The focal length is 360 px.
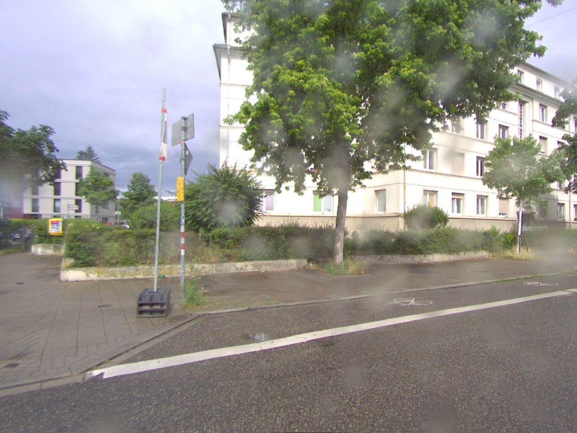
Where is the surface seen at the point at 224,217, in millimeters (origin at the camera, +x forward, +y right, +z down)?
(14295, -2526, 20)

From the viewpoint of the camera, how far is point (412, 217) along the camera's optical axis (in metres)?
18.6

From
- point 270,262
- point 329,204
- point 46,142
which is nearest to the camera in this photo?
point 270,262

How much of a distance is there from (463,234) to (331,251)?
7908 millimetres

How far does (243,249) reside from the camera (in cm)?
1078

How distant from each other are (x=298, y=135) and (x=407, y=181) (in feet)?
55.3

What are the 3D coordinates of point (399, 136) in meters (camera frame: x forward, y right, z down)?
(9.33, 2.97, -2.04)

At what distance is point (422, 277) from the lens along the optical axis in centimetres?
1001

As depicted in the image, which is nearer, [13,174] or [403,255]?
[403,255]

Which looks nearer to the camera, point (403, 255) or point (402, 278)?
point (402, 278)

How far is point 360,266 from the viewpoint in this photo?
1124 cm

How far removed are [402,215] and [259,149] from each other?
1237 centimetres

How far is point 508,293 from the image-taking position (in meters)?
7.12

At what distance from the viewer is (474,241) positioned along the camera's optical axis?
1625 centimetres

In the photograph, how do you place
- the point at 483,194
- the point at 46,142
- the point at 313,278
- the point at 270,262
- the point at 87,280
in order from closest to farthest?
the point at 87,280, the point at 270,262, the point at 313,278, the point at 46,142, the point at 483,194

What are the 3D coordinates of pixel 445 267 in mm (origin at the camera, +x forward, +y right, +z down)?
(12278, 5552, 1730)

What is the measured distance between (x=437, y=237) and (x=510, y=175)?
479 centimetres

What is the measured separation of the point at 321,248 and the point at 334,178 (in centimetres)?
235

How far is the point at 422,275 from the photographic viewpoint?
1028 cm

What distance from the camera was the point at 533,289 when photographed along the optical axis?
306 inches

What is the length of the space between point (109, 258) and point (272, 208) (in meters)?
17.7

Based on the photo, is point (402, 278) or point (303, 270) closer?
point (402, 278)

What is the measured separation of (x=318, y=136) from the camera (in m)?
9.14
